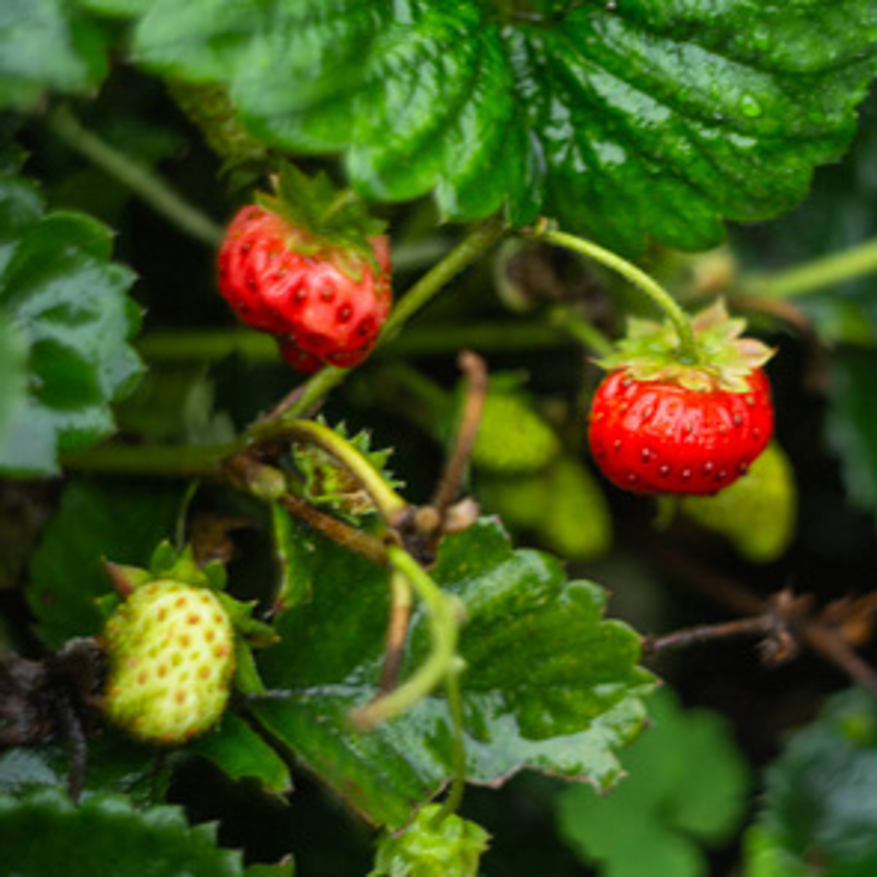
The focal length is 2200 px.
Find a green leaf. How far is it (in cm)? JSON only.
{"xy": [503, 685], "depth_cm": 24.2}
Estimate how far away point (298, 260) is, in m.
0.232
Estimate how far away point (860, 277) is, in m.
0.311
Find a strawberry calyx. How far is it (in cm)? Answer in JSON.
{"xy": [682, 370], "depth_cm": 24.4}
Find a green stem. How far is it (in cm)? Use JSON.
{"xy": [408, 307], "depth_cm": 24.4}
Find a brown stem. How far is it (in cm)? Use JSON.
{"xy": [709, 634], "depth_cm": 26.2}
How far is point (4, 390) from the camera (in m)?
0.200
